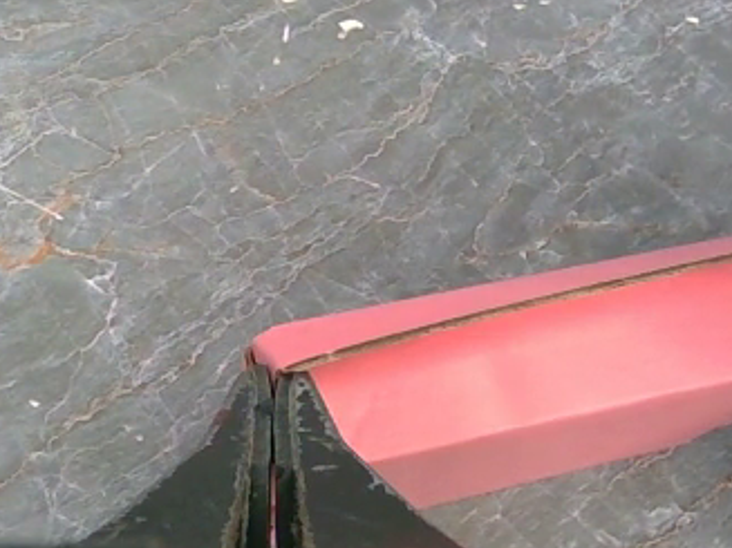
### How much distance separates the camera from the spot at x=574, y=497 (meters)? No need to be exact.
0.24

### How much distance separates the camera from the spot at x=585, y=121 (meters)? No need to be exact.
0.30

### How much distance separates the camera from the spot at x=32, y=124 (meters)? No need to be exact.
0.26

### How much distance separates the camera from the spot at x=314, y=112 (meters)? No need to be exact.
0.28

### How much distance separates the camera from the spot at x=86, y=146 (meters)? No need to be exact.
0.26

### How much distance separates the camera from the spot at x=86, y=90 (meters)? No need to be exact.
0.27

